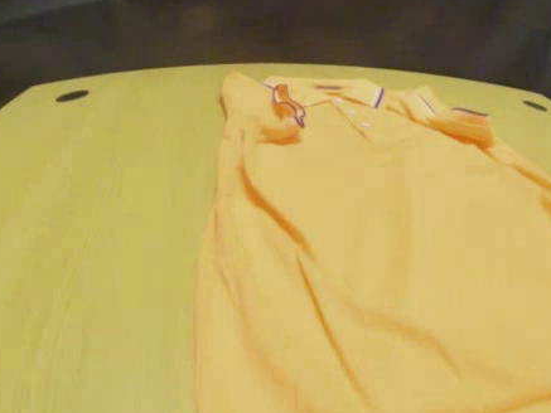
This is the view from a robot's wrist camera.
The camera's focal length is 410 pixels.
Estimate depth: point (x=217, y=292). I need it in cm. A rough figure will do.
Point (x=217, y=292) appears at a camera distance of 23 centimetres.

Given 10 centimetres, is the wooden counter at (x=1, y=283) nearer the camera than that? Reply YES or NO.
NO

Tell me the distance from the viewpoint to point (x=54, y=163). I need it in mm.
From the lens, point (x=54, y=163) is about 388 millimetres away.

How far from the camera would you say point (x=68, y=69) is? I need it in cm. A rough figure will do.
The z-distance from the camera to point (x=68, y=69) is 74 centimetres.

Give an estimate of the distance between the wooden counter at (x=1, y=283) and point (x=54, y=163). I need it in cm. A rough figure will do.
The direct distance between the wooden counter at (x=1, y=283) and point (x=54, y=163) works out to 20 centimetres.

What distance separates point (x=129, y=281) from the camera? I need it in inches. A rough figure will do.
From the viewpoint of this photo, point (x=129, y=281) is 9 inches away.

